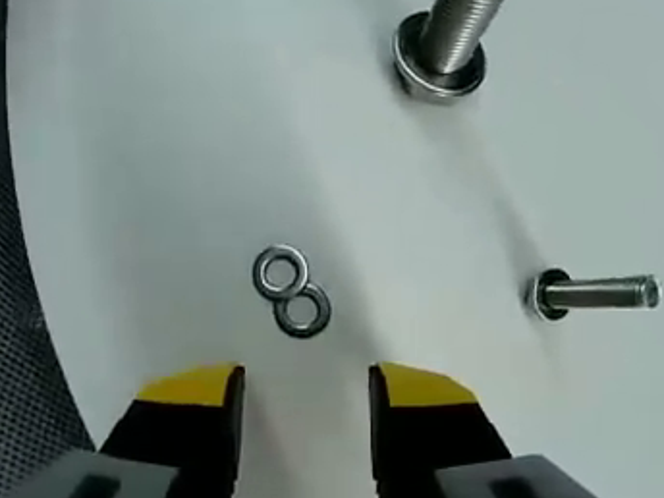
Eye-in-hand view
Euclidean the surface at [545, 205]–the surface at [309, 163] (m) = 0.097
direct distance the surface at [228, 118]–the surface at [551, 267] (m) = 0.141
distance from the surface at [307, 263] to the surface at [93, 493] (m) = 0.104
the surface at [307, 263] distance from viewpoint (m) = 0.144
closer to viewer the surface at [545, 205] vs the surface at [93, 493] = surface at [93, 493]
measured depth of the surface at [309, 163] (m) = 0.147
depth reading for the surface at [406, 282] (m) = 0.145
